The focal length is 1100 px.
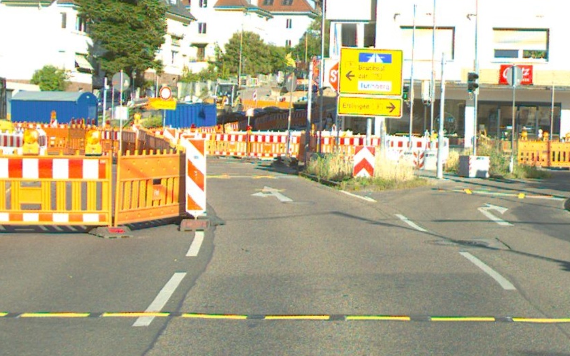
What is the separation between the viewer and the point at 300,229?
16.6 m

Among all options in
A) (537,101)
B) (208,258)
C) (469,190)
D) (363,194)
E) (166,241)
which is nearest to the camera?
(208,258)

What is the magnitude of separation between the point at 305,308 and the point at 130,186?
6.71 m

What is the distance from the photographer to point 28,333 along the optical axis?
334 inches

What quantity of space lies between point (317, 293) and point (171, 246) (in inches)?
171

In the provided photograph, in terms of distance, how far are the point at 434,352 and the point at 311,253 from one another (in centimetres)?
581

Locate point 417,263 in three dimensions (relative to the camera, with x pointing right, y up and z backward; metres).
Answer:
(1.49, -0.91, -12.33)

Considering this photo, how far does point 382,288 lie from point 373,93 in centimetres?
1889

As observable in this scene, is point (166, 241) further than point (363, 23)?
No

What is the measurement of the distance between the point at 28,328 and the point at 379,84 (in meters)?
21.1

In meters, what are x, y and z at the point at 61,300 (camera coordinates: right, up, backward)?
(-1.90, -0.99, -9.77)

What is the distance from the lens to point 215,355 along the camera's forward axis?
751 cm

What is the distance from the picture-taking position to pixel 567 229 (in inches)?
675

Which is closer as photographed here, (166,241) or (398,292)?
(398,292)

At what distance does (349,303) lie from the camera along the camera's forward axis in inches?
375

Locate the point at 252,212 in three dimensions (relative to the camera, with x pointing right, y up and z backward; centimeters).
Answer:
(-56, -58, -1992)

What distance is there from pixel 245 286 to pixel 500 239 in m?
5.64

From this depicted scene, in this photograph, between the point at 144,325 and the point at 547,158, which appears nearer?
the point at 144,325

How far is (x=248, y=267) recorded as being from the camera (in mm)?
11941

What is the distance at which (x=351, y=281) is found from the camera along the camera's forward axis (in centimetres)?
1081

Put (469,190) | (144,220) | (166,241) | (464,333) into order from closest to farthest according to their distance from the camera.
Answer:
(464,333) → (166,241) → (144,220) → (469,190)

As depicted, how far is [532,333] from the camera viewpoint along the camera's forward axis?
8247 millimetres

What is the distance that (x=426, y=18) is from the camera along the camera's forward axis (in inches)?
1923
